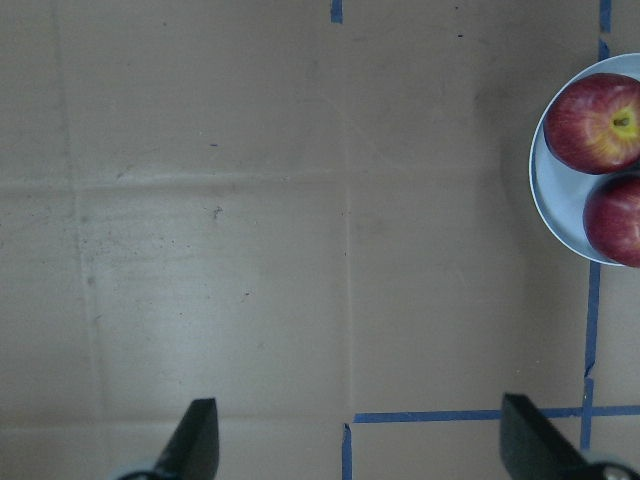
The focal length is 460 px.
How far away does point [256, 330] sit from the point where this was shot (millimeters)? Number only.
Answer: 443
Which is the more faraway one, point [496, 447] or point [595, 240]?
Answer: point [496, 447]
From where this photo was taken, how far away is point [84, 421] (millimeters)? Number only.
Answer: 452
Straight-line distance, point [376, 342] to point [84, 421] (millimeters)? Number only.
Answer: 295
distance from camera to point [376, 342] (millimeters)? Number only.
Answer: 444
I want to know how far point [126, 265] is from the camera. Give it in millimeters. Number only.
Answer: 434
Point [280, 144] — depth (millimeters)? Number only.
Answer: 421
